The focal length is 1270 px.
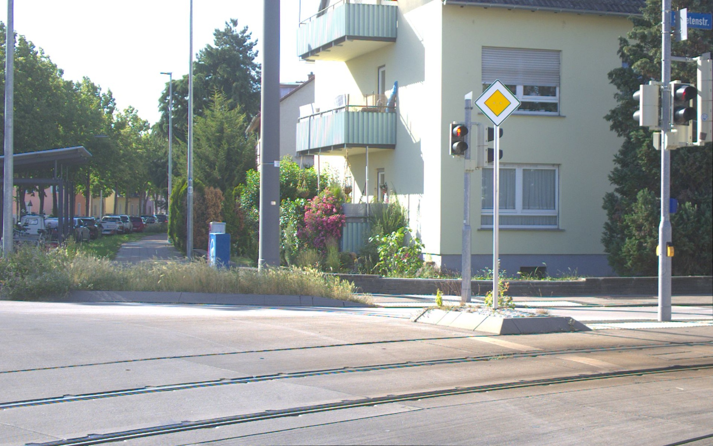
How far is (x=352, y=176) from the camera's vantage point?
124 ft

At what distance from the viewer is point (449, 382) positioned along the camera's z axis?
10761 millimetres

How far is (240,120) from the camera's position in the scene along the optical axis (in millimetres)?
71604

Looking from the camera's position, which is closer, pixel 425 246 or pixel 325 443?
pixel 325 443

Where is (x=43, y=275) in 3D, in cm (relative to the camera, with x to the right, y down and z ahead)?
(-521, 96, 2132)

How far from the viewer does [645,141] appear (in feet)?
93.3

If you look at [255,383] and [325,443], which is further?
[255,383]

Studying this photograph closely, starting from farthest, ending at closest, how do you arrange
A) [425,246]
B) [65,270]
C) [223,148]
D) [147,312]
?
[223,148]
[425,246]
[65,270]
[147,312]

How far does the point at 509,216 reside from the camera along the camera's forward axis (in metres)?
30.6

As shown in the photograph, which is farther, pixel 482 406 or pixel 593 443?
pixel 482 406

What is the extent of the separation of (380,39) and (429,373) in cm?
2226

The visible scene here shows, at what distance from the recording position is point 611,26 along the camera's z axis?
31.1 m

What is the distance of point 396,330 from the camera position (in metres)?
14.8

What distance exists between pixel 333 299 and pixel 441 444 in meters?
12.6

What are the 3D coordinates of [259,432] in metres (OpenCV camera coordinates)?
(-0.62, 1.40, 8.39)

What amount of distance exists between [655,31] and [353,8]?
8.67m

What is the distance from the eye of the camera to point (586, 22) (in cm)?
3091

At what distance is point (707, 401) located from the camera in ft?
33.3

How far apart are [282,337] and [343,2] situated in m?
26.4

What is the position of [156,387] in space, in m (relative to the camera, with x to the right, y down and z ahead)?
(-1.58, 1.35, 10.21)

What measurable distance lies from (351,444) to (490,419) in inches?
59.0

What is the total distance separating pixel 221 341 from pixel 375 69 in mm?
23150

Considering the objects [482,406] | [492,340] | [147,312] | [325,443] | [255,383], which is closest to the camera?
[325,443]
